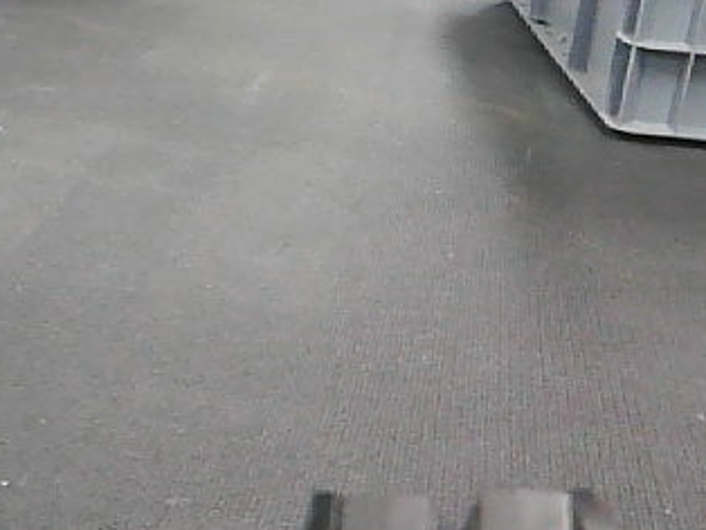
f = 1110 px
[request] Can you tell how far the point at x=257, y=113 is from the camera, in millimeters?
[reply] 828 mm
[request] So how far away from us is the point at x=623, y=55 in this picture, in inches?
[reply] 33.0 in
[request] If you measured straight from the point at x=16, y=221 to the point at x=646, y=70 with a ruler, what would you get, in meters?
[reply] 0.475 m
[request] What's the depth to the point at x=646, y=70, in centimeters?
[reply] 83.1 cm
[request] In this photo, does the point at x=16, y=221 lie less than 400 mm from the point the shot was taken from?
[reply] no
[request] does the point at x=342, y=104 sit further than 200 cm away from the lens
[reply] no
